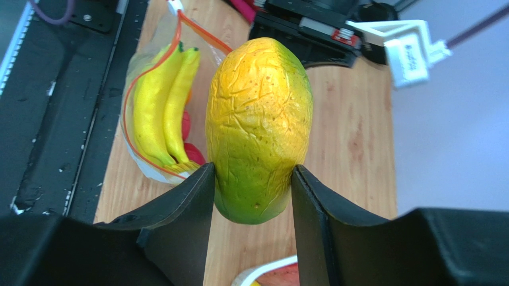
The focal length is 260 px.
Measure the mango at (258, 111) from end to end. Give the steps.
Real size: about 10.7 cm
Opposite edges: (245, 223), (268, 38)
Size in the image = sqrt((268 - 245)^2 + (223 - 38)^2) = 186 px
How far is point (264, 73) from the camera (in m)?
0.129
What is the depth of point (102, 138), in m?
0.423
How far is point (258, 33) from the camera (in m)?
0.256
